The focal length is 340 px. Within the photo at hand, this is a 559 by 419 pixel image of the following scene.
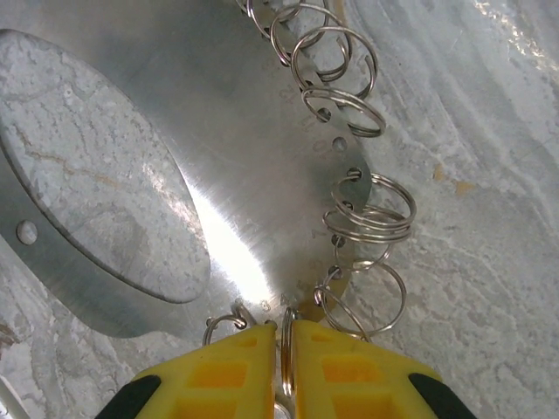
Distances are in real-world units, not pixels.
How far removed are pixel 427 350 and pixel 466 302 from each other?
1.8cm

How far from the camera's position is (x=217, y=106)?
0.344 feet

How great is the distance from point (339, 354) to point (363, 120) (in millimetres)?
63

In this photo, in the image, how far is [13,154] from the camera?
0.122 m

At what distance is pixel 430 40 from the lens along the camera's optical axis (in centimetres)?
9.3

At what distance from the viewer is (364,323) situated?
0.335 ft

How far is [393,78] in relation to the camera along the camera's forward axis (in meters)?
0.096

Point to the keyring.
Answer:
(337,179)

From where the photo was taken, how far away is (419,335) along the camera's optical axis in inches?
3.91

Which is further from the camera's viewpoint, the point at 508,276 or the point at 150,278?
the point at 150,278

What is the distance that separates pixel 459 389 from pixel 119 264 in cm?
11.4

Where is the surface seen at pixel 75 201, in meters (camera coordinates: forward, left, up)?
(0.118, 0.072, 0.003)

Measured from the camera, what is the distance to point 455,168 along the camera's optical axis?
94 mm

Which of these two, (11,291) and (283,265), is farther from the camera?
(11,291)

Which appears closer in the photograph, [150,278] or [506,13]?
[506,13]

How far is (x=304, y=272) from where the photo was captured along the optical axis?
104 millimetres

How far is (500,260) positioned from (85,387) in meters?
0.145

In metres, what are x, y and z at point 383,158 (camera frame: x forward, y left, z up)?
(0.098, -0.030, 0.015)

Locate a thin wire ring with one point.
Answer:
(285,345)
